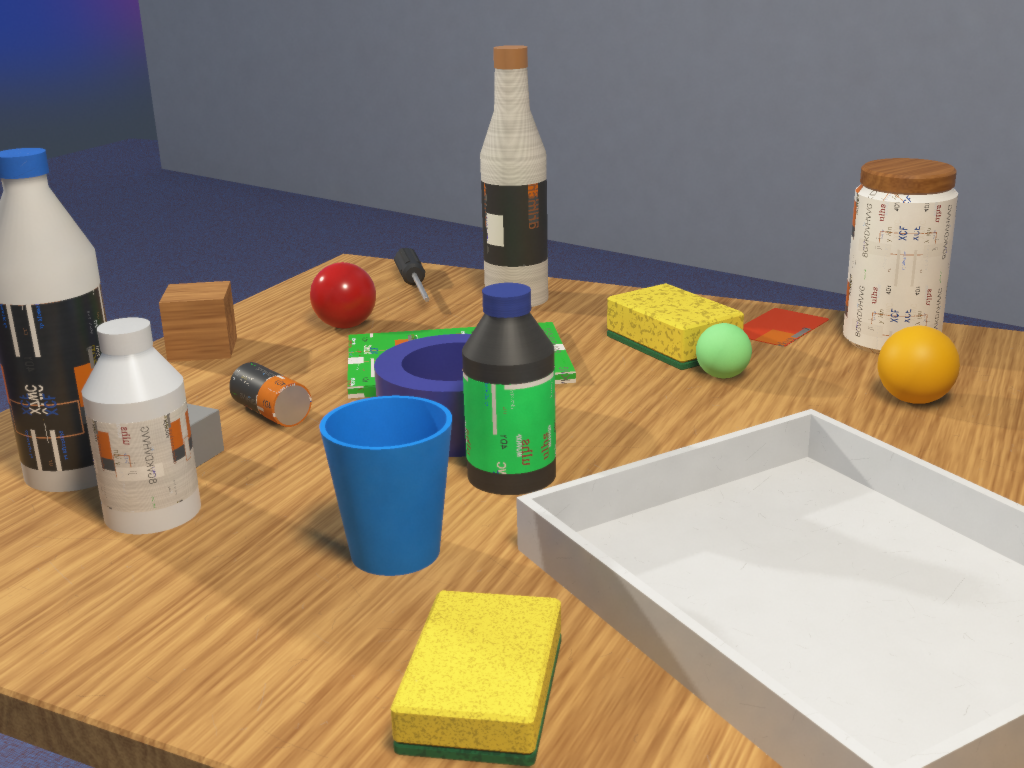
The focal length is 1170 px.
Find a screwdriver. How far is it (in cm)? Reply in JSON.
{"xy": [411, 269], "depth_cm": 115.1}
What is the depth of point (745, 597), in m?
0.621
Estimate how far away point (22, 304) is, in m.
0.715
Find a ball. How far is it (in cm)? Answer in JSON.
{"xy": [723, 350], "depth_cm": 89.0}
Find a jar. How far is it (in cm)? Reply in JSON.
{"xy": [899, 249], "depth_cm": 91.3}
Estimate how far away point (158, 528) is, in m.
0.709
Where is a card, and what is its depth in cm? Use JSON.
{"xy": [781, 326], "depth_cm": 102.1}
